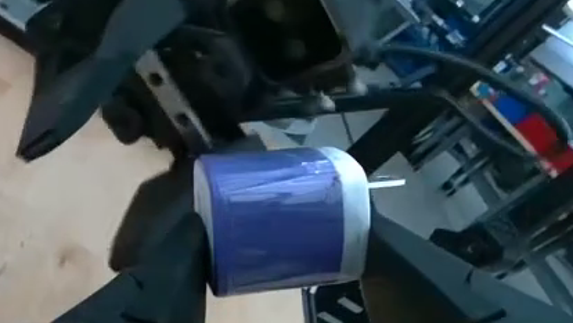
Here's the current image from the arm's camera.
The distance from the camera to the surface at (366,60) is 18.7 centimetres.
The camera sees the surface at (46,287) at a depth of 29.9 centimetres.
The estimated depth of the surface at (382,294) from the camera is 9.0 centimetres.
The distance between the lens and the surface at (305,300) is 50.9 centimetres.
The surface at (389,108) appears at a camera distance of 53.7 centimetres.
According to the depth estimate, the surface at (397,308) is 8.4 centimetres from the camera.
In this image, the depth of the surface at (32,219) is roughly 32.6 centimetres.
